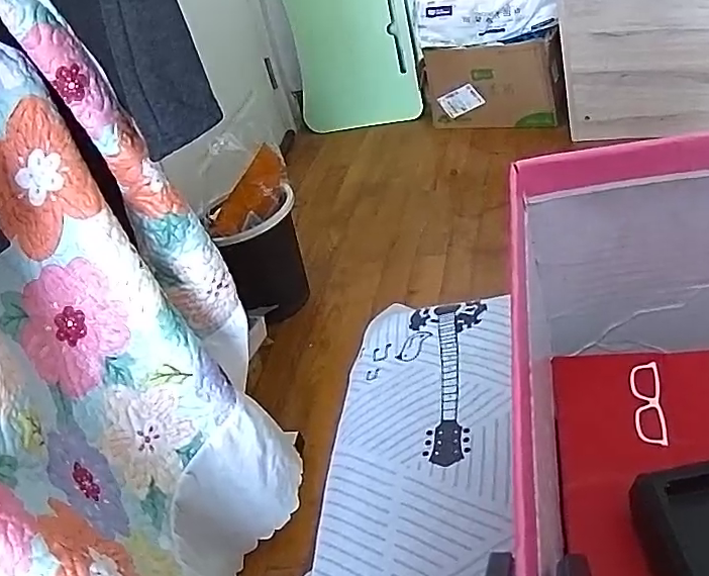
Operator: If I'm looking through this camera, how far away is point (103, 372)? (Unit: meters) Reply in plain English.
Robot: The camera is separated from point (103, 372) by 0.921 m.
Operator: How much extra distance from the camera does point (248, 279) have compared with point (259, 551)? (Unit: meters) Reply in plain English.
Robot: With point (259, 551) set to zero depth, point (248, 279) sits at 0.390 m.
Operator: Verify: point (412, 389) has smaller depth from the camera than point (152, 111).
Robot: Yep.
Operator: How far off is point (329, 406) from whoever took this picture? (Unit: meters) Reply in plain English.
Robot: The distance between the camera and point (329, 406) comes out to 1.366 m.
